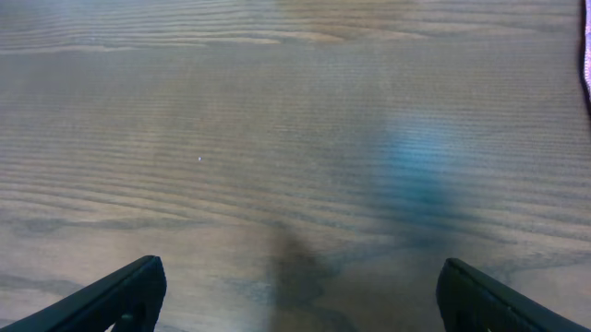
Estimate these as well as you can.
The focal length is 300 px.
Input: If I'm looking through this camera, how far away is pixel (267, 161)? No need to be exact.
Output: Pixel (267, 161) is at a depth of 223 mm.
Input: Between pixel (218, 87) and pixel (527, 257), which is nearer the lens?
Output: Between pixel (527, 257) and pixel (218, 87), the one that comes first in depth is pixel (527, 257).
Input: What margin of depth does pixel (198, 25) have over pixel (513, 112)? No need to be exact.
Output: How much farther pixel (198, 25) is than pixel (513, 112) from the camera: 111 mm.
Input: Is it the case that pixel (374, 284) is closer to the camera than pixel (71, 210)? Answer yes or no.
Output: yes
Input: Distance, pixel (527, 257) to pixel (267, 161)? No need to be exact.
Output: Measured in 3D, the distance from pixel (527, 257) to pixel (267, 161) is 170 mm.
